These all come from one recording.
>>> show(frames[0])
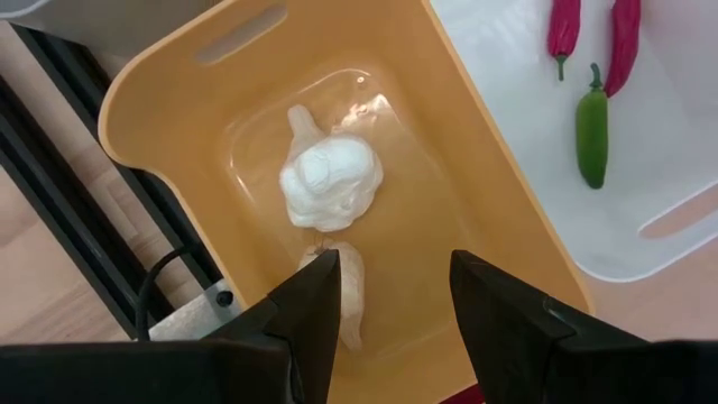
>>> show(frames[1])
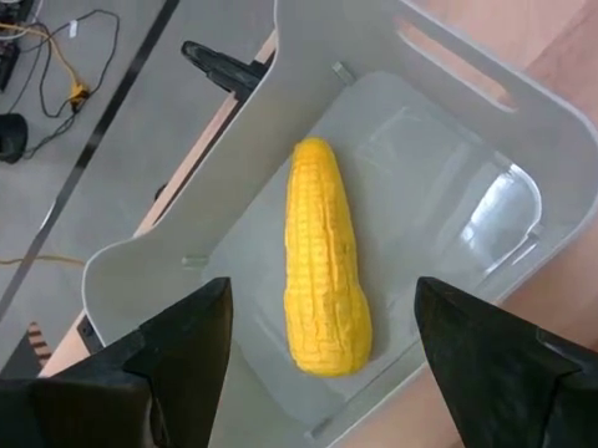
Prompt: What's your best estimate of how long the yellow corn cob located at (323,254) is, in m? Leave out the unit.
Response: 0.123

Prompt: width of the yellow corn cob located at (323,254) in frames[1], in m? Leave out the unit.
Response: 0.036

